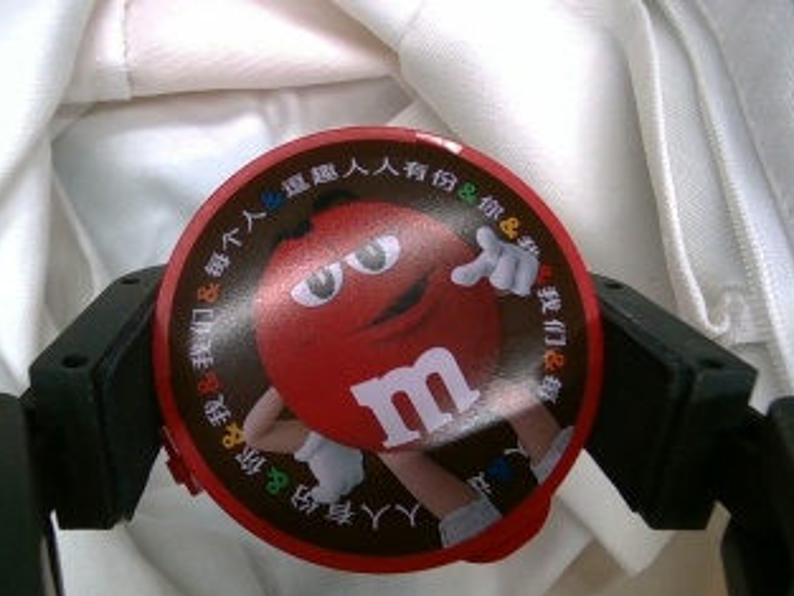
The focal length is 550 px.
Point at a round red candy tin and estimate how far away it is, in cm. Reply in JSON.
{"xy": [379, 341], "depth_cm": 6.7}
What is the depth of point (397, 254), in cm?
6.9
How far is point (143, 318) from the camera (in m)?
0.079
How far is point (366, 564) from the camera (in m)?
0.065
